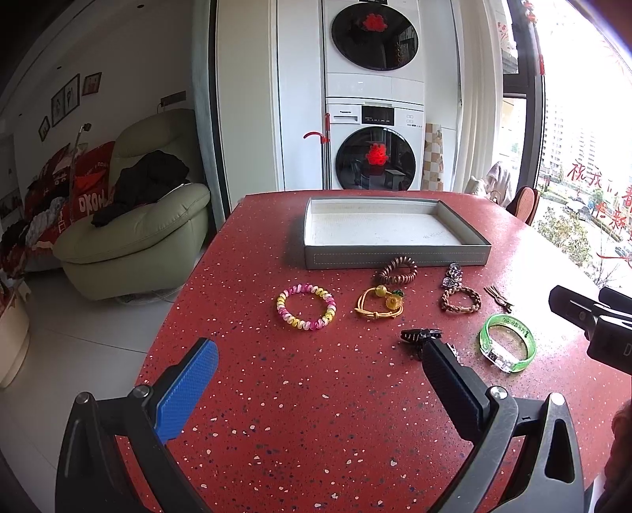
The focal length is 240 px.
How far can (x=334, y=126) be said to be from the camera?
1.181 metres

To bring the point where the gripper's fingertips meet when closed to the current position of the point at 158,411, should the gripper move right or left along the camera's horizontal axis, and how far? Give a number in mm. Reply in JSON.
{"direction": "left", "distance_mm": 51}

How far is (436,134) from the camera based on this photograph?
4.062 ft

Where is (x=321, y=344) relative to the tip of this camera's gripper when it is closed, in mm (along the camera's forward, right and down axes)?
(94, 3, 36)

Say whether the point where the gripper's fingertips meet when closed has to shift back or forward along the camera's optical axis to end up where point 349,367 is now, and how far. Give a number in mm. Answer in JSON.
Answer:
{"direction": "forward", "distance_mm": 71}

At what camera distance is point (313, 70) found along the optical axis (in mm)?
1009

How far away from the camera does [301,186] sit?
1.418m

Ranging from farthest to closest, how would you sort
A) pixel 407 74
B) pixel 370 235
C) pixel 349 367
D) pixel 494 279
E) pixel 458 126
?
pixel 458 126 > pixel 407 74 > pixel 370 235 > pixel 494 279 > pixel 349 367

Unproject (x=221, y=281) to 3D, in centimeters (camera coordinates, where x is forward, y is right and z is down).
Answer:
(31.7, -13.3, 1.6)

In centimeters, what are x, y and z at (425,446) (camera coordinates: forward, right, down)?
(13.2, 7.9, 13.1)

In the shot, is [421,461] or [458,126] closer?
[421,461]

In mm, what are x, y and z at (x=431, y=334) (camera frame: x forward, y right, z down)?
(207, 106, 61)

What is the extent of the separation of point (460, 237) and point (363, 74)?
1.178 metres

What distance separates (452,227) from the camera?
16.75 inches

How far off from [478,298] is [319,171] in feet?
4.219

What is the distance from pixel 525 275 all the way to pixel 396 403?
0.324 metres

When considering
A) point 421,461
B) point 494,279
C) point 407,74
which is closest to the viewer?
point 421,461

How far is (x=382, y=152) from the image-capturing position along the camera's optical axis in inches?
49.78

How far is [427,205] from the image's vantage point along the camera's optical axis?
0.478 meters

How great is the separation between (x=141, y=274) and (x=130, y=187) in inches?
17.70

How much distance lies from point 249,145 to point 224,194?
28.2cm

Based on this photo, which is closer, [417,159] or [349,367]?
[349,367]

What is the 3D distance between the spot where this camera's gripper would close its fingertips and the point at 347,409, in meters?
0.086

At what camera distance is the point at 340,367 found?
0.202 m

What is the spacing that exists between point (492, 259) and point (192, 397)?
43.8 cm

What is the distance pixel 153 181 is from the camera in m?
0.981

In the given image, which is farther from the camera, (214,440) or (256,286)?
(256,286)
